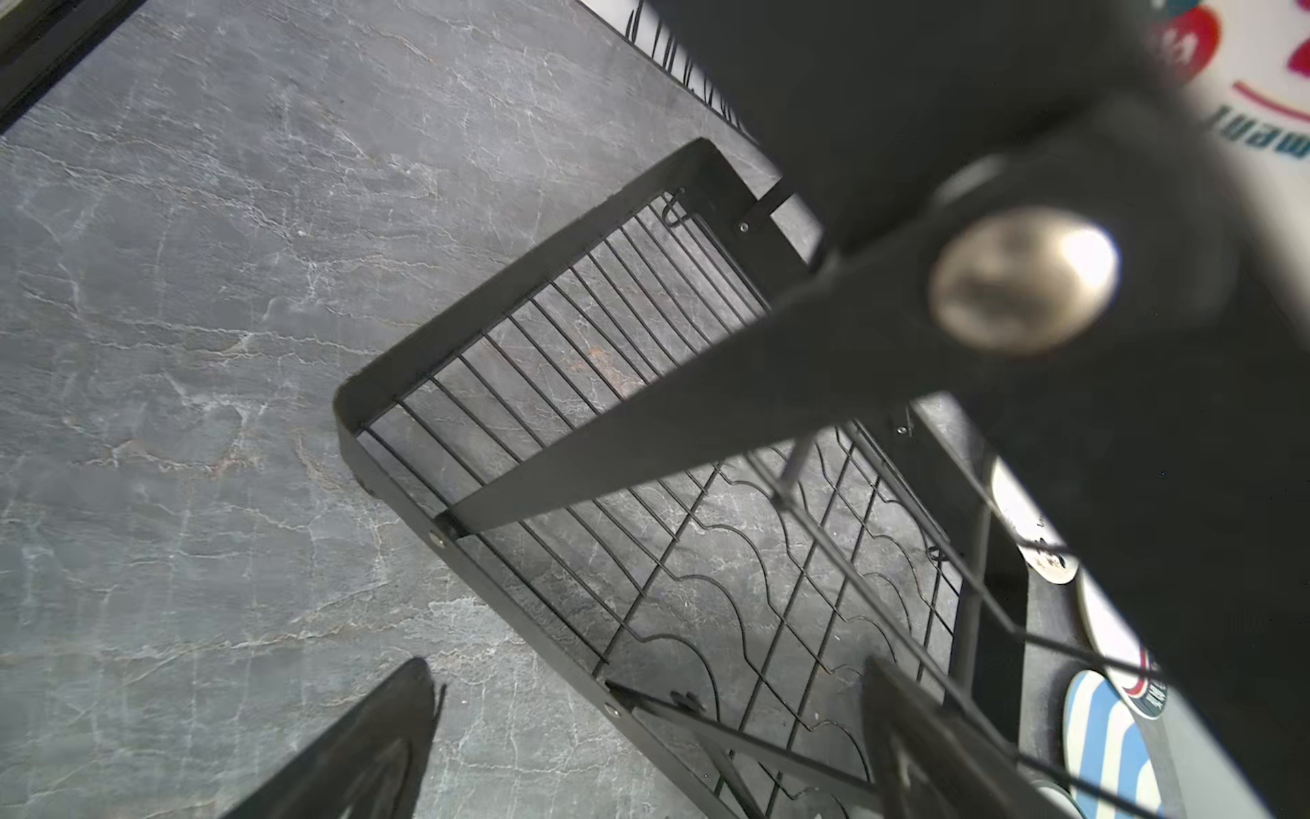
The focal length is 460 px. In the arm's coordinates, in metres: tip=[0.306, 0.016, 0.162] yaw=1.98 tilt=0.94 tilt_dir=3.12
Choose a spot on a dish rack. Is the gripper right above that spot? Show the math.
Dish rack: at (734, 595)
Going straight down, the gripper lands at: (483, 637)
Offset right in the picture: about 0.157 m
Offset up in the picture: about 0.017 m
Picture right, in the arm's axes = (cos(yaw), sin(yaw)) = (cos(1.98), sin(1.98)) = (-0.398, 0.917)
Picture up, in the arm's axes = (-sin(yaw), cos(yaw)) = (-0.917, -0.398)
Move = offset right * picture right + offset up * picture up = 0.157 * (-0.398, 0.917) + 0.017 * (-0.917, -0.398) = (-0.078, 0.137) m
Goal = tip + move = (0.306, 0.016) + (-0.078, 0.137) = (0.228, 0.153) m
Length of the move = sqrt((-0.078)^2 + 0.137^2) = 0.158 m
Lined up (within 0.02 m)? 0.158 >= 0.02, so no
